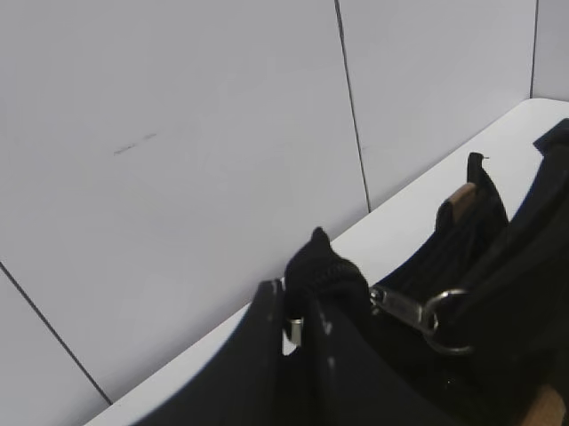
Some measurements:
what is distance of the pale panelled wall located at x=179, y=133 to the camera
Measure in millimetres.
Depth: 417 millimetres.
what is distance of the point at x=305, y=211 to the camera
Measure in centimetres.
The camera is 55 centimetres from the point at x=305, y=211.
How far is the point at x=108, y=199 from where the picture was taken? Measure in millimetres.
396 millimetres, roughly.
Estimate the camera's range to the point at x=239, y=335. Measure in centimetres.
Close to 9 centimetres.
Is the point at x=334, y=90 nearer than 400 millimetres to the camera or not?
Nope
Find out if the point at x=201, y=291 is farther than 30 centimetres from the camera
Yep
